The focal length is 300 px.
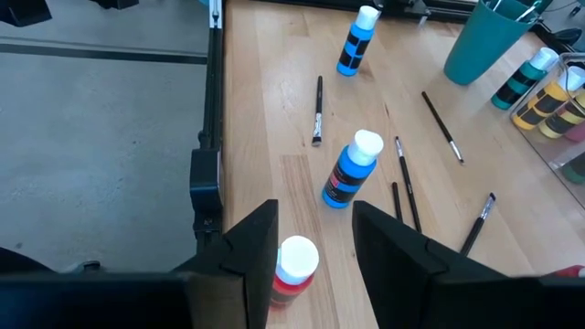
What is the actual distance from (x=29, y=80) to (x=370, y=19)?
1.65 meters

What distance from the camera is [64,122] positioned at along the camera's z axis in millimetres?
1273

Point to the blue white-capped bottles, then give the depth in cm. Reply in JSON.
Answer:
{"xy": [348, 171], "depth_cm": 27.8}

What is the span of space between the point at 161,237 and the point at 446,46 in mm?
1034

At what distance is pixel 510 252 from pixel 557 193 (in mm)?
146

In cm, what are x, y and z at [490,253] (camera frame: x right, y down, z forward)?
(22.2, 10.2, 32.9)

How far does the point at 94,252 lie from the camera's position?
3.252 feet

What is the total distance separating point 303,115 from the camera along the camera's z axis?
1.335 ft

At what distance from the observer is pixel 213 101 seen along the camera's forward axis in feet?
1.27

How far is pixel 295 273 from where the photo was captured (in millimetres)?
184

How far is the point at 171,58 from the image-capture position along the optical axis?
5.317ft

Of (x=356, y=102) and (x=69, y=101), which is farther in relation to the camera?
(x=69, y=101)

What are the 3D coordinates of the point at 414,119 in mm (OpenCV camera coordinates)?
(183, -64, 441)

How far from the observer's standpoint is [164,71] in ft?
5.09

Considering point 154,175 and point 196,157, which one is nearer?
point 196,157

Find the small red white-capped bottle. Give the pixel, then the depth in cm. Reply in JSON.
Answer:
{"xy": [292, 268], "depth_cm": 18.5}

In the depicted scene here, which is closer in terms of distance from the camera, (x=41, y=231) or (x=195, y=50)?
(x=41, y=231)

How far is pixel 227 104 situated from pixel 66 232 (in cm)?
97.9

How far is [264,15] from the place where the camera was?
53.7 centimetres
